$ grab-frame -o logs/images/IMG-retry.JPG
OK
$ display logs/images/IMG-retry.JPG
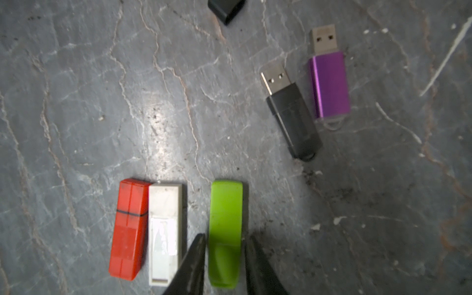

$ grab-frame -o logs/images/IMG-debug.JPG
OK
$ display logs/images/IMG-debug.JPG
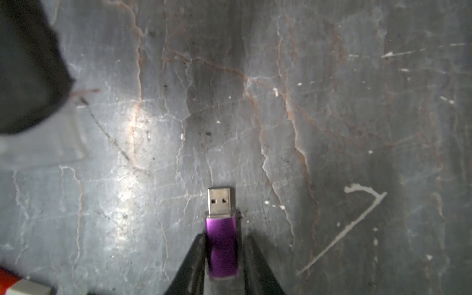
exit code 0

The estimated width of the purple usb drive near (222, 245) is 17 mm.
